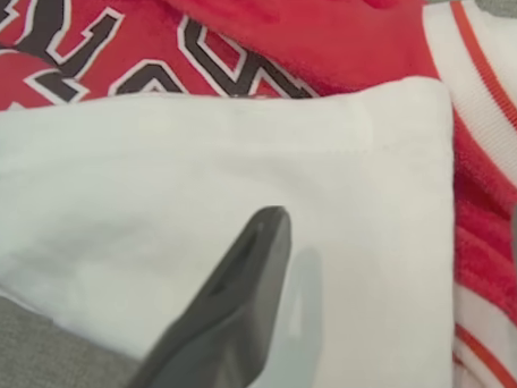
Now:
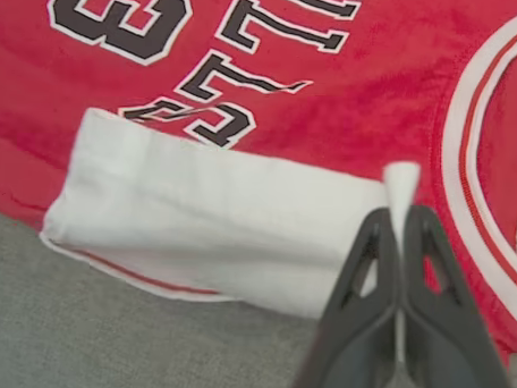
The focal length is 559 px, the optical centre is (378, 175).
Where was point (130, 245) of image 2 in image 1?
moved
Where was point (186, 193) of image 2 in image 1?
moved
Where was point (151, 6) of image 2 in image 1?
hidden
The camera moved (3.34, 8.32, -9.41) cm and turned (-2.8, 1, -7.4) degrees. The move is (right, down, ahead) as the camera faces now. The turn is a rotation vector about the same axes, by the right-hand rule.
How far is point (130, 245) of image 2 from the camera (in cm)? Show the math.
Match in image 1: it moved, so can't triangulate
Depth by eye ≈ 16.0 cm
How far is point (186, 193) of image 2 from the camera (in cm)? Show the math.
Match in image 1: it moved, so can't triangulate
Depth by eye ≈ 14.9 cm
